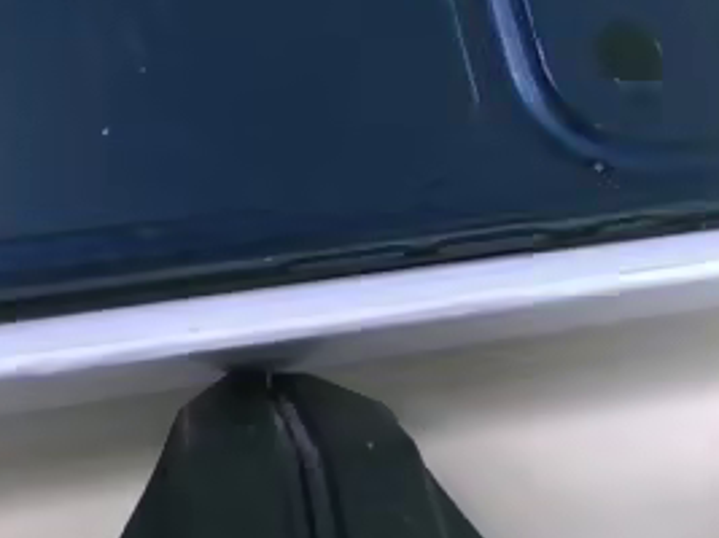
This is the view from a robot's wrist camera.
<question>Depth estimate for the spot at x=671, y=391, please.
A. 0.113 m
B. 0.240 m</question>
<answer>A.</answer>
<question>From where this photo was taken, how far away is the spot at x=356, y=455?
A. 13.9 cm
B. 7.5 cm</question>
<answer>B.</answer>
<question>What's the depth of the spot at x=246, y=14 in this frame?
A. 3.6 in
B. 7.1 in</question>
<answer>A.</answer>
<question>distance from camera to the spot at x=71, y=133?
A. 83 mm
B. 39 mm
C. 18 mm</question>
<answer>A.</answer>
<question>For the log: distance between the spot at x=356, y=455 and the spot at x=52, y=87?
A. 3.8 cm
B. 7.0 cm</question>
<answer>A.</answer>
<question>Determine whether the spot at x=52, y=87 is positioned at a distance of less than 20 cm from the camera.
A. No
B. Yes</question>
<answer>B.</answer>
